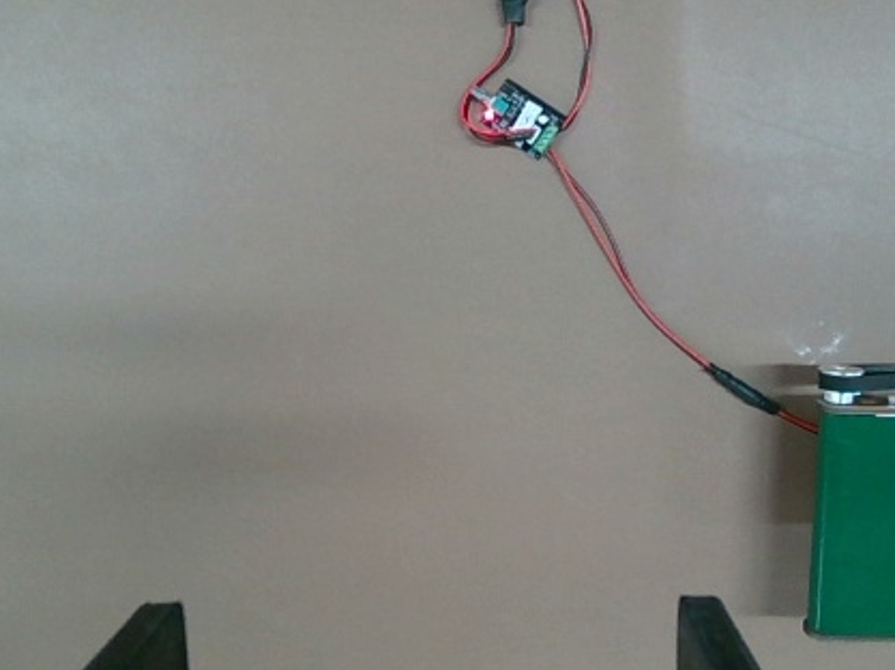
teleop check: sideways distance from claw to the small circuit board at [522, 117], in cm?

3.2 cm right

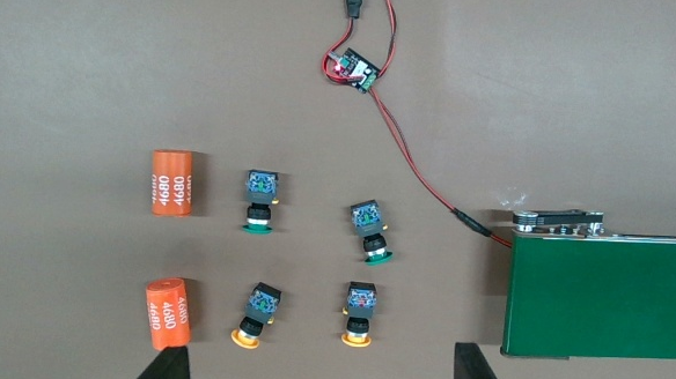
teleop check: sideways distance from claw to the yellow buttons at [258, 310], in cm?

11.1 cm left

